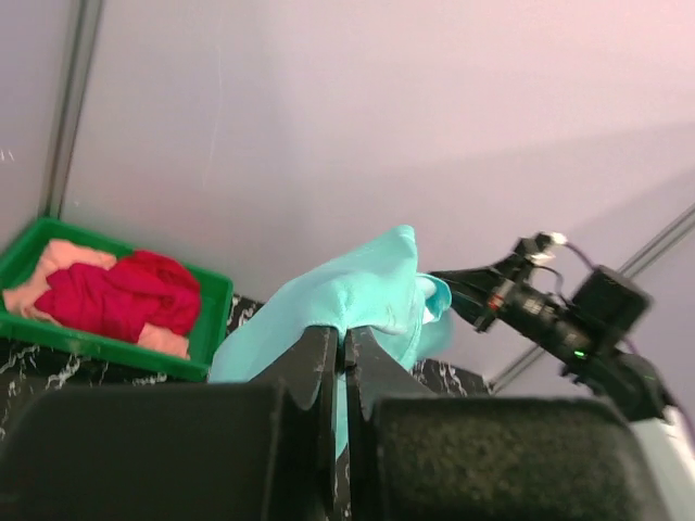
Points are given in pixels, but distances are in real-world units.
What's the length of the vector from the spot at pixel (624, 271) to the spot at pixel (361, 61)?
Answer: Best guess: 803 millimeters.
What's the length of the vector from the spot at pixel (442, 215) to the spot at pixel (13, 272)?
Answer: Best guess: 779 millimeters.
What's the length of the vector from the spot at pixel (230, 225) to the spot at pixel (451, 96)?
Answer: Best guess: 485 millimeters.
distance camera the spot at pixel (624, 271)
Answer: Roughly 1012 millimeters from the viewpoint.
